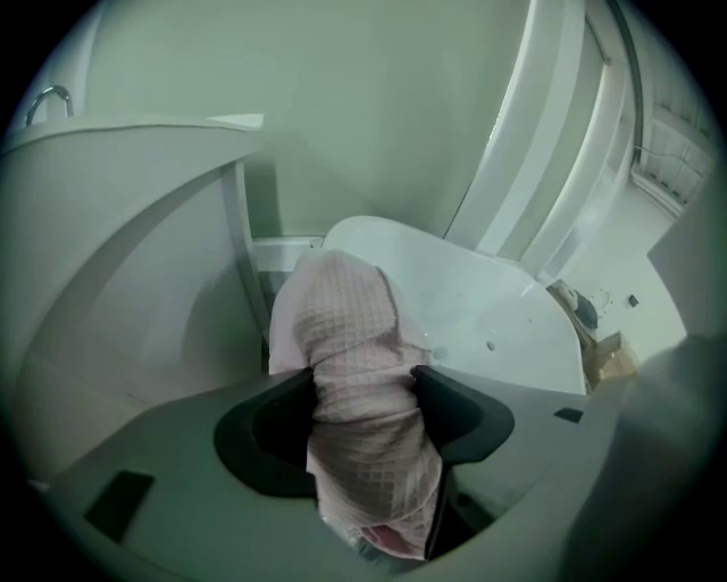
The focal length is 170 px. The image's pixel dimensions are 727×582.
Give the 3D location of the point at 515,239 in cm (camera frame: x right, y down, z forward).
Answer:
(111.0, -35.6, 102.8)

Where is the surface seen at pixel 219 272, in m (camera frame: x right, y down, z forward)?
(-0.290, -0.029, 0.279)

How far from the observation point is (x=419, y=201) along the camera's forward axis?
2.171ft

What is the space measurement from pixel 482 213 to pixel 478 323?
0.672m

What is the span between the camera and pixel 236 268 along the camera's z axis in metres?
0.358

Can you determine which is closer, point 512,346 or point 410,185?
point 410,185

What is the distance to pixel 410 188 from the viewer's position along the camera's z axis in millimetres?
607

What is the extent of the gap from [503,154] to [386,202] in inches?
21.84

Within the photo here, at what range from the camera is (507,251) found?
1110mm

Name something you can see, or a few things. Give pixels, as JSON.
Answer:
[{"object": "cloth", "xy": [353, 331]}]

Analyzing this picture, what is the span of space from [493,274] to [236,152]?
1034mm

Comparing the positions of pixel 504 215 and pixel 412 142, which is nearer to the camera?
pixel 412 142

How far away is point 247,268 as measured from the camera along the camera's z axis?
0.387m

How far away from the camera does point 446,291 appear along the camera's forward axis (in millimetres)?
712

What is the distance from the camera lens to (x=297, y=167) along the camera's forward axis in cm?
44.6

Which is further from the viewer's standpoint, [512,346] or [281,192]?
[512,346]

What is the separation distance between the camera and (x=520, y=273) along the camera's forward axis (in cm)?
82.2

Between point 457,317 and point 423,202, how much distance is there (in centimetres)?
62.9
